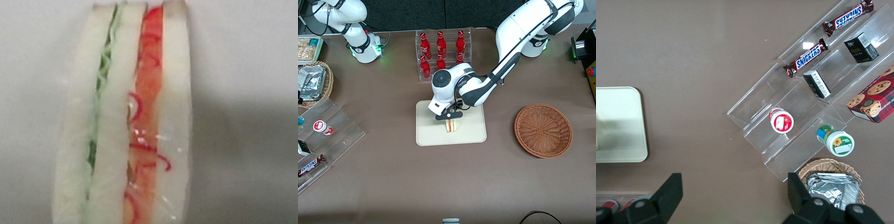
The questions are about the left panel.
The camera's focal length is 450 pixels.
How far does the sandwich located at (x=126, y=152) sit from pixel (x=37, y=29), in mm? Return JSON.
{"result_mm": 94}
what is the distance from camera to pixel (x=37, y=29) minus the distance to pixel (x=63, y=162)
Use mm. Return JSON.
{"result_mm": 57}
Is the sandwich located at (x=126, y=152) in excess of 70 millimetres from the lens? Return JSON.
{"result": true}
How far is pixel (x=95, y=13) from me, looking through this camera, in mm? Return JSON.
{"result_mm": 220}
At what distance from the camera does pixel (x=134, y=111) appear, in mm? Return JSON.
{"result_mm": 179}
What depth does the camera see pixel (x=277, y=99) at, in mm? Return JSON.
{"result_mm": 228}
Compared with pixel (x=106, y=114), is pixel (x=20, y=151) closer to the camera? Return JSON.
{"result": false}
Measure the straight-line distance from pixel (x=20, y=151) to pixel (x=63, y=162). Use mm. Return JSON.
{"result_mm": 81}
